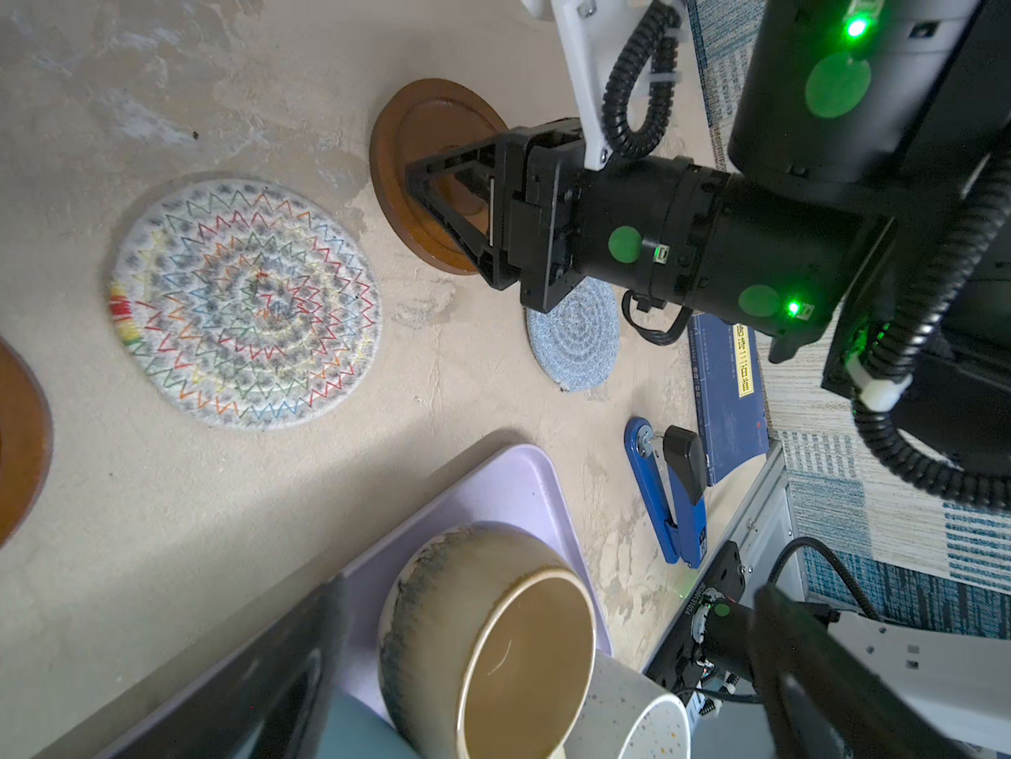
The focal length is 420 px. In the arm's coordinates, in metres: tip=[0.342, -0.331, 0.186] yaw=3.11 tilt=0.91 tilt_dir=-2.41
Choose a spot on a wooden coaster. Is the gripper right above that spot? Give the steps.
Wooden coaster: at (435, 117)
Going straight down, the gripper lands at: (331, 504)
Error right in the picture ≈ 0.041 m
Error up in the picture ≈ 0.204 m
Picture right, in the arm's axes = (cos(yaw), sin(yaw)) = (cos(3.11), sin(3.11)) = (-1.000, 0.032)
Picture up, in the arm's axes = (-sin(yaw), cos(yaw)) = (-0.032, -1.000)
Move = error right × picture right + error up × picture up = 0.041 × (-1.000, 0.032) + 0.204 × (-0.032, -1.000) = (-0.048, -0.203) m
New position = tip + move = (0.342, -0.331) + (-0.048, -0.203) = (0.294, -0.534) m
Distance to move = √((-0.048)² + (-0.203)²) = 0.209 m
Lined up (within 0.02 m)? 0.209 ≥ 0.02, so no
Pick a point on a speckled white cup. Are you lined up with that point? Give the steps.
Speckled white cup: at (632, 723)
Going straight down, the gripper lands at: (331, 504)
Error right in the picture ≈ 0.131 m
Error up in the picture ≈ -0.112 m
Picture right, in the arm's axes = (cos(yaw), sin(yaw)) = (cos(3.11), sin(3.11)) = (-1.000, 0.032)
Picture up, in the arm's axes = (-sin(yaw), cos(yaw)) = (-0.032, -1.000)
Move = error right × picture right + error up × picture up = 0.131 × (-1.000, 0.032) + (-0.112) × (-0.032, -1.000) = (-0.127, 0.116) m
New position = tip + move = (0.342, -0.331) + (-0.127, 0.116) = (0.215, -0.215) m
Distance to move = √((-0.127)² + 0.116²) = 0.172 m
Lined up (within 0.02 m)? 0.172 ≥ 0.02, so no
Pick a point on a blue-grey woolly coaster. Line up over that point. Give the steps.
Blue-grey woolly coaster: at (574, 336)
Going straight down, the gripper lands at: (331, 504)
Error right in the picture ≈ 0.167 m
Error up in the picture ≈ 0.099 m
Picture right, in the arm's axes = (cos(yaw), sin(yaw)) = (cos(3.11), sin(3.11)) = (-1.000, 0.032)
Picture up, in the arm's axes = (-sin(yaw), cos(yaw)) = (-0.032, -1.000)
Move = error right × picture right + error up × picture up = 0.167 × (-1.000, 0.032) + 0.099 × (-0.032, -1.000) = (-0.170, -0.094) m
New position = tip + move = (0.342, -0.331) + (-0.170, -0.094) = (0.172, -0.425) m
Distance to move = √((-0.170)² + (-0.094)²) = 0.194 m
Already lined up (within 0.02 m)? 0.194 ≥ 0.02, so no
